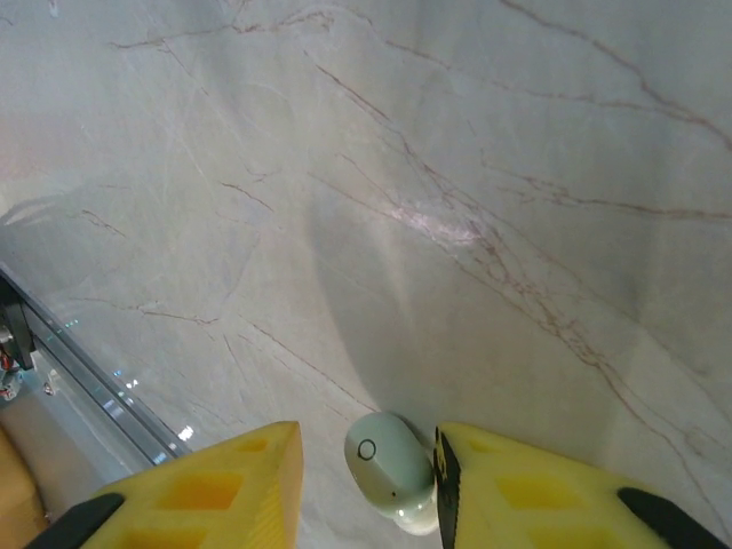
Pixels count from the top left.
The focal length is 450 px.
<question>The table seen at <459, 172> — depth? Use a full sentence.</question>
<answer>In this image, the depth of the table seen at <459, 172> is roughly 2.8 inches.</answer>
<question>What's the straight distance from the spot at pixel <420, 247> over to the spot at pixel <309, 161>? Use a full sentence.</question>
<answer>A straight line from the spot at pixel <420, 247> to the spot at pixel <309, 161> would be 1.1 inches long.</answer>
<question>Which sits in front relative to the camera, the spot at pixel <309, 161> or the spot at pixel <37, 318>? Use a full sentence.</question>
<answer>The nearer to the camera, of the spot at pixel <309, 161> and the spot at pixel <37, 318>, is the spot at pixel <309, 161>.</answer>
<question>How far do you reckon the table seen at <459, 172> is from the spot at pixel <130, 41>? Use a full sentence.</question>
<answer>The estimated distance from the spot at pixel <130, 41> to the table seen at <459, 172> is 3.8 inches.</answer>
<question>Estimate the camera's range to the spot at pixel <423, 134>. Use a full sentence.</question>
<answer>The spot at pixel <423, 134> has a depth from the camera of 2.8 inches.</answer>
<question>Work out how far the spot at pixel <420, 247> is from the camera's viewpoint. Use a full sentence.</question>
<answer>In this image, the depth of the spot at pixel <420, 247> is roughly 3.1 inches.</answer>
